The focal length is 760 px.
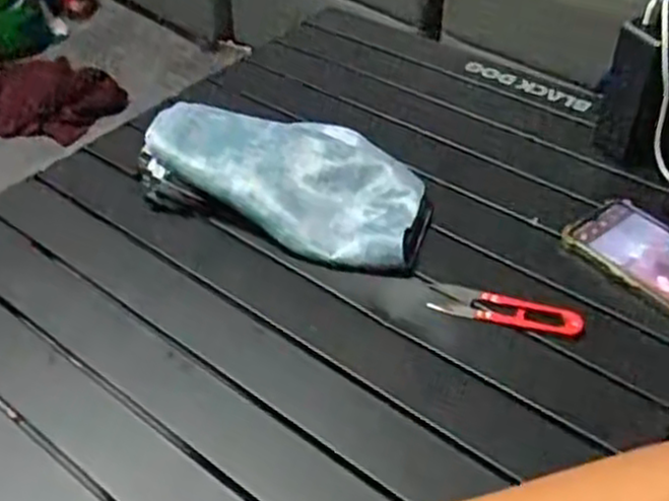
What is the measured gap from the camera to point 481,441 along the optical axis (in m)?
0.523

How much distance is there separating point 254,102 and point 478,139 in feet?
0.814

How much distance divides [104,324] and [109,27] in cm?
141.7

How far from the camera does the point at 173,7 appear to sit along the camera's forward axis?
69.95 inches

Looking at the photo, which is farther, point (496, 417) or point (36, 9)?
point (36, 9)

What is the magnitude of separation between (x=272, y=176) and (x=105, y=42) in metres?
1.329

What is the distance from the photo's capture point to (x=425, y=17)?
1.294 meters

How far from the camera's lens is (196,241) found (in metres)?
0.659

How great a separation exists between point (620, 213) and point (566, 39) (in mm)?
633

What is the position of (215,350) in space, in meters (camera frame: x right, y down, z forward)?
(-0.092, 0.077, 0.583)

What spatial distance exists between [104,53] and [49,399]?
1455 mm

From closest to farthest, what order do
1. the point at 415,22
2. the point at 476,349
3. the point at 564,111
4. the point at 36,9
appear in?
the point at 476,349, the point at 564,111, the point at 415,22, the point at 36,9

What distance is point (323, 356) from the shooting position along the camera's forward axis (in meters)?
0.575

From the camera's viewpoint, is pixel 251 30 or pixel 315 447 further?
pixel 251 30

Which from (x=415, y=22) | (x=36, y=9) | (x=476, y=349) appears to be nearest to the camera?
(x=476, y=349)

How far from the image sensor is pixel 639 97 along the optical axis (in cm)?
68.5

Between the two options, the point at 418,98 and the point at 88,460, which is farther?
the point at 418,98

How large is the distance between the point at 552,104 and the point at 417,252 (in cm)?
29.2

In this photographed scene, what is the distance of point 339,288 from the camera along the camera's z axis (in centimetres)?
63.3

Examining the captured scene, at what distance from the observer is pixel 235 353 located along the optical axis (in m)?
0.579

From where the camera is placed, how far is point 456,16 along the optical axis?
4.122 ft

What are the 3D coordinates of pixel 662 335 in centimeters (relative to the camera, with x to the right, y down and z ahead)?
(25.3, 6.5, 58.8)

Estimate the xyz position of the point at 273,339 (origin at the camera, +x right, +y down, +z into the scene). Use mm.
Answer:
(-47, 69, 586)
